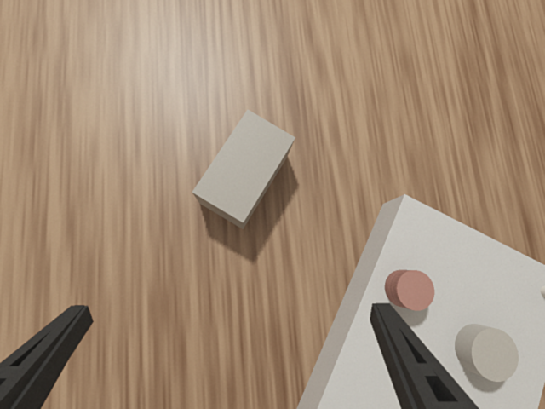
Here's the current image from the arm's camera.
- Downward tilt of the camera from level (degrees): 78°
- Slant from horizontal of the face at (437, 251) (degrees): 0°
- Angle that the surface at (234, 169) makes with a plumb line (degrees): 90°
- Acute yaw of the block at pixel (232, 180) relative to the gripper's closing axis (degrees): 59°
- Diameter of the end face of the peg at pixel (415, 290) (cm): 2.5 centimetres
